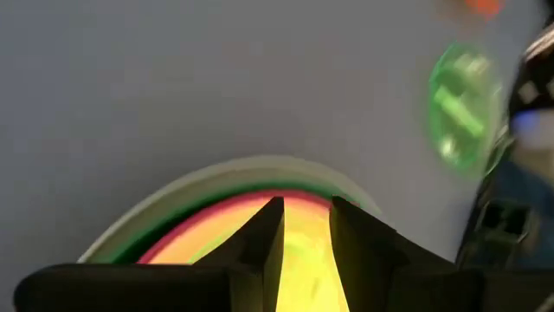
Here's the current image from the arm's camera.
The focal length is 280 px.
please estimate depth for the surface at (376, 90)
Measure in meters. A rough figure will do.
0.27 meters

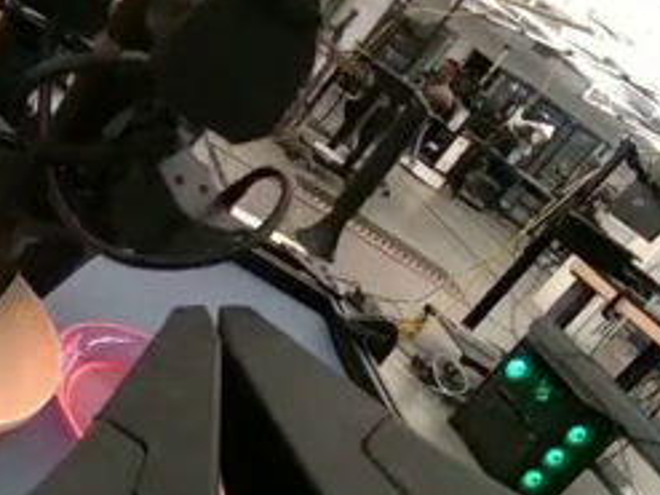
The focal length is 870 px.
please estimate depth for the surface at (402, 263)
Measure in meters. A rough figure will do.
4.61 meters

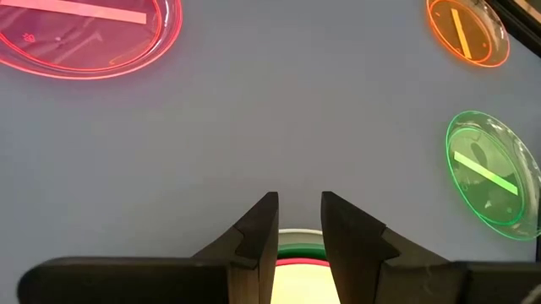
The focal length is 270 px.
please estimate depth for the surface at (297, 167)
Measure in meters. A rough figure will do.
0.25 meters

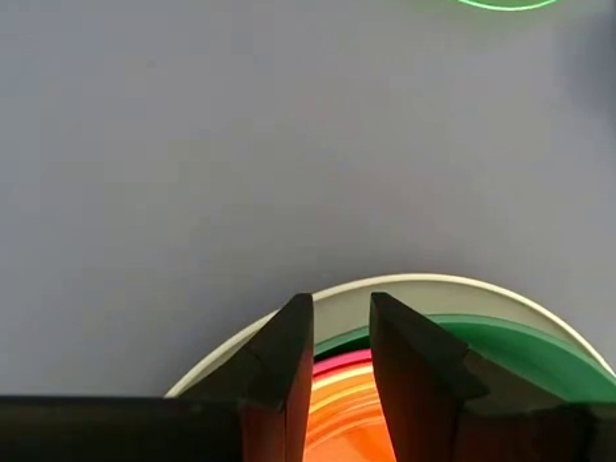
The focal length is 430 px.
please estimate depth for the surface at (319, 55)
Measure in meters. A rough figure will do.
0.19 meters

